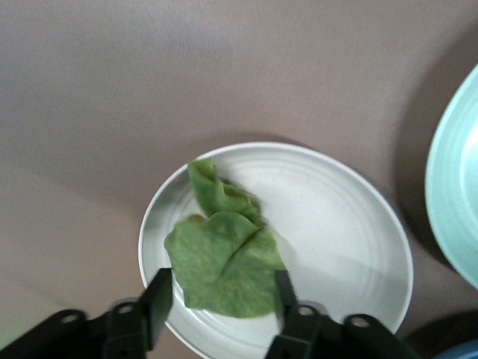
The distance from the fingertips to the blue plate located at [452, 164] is 15.2 centimetres.
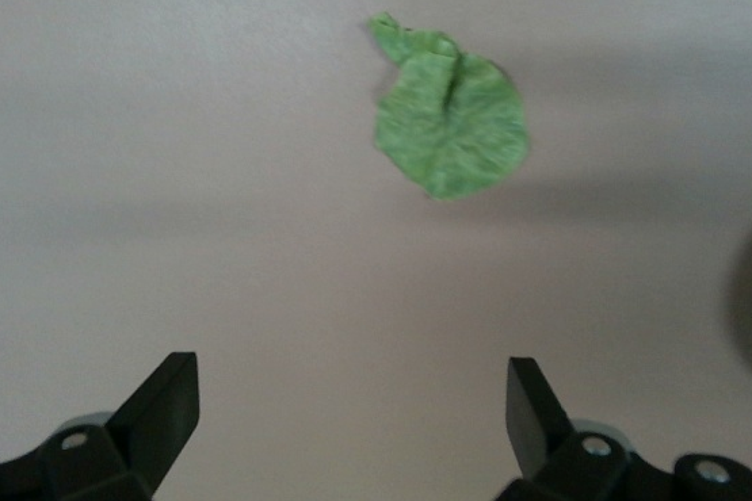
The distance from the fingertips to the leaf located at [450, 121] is 25.6 centimetres.
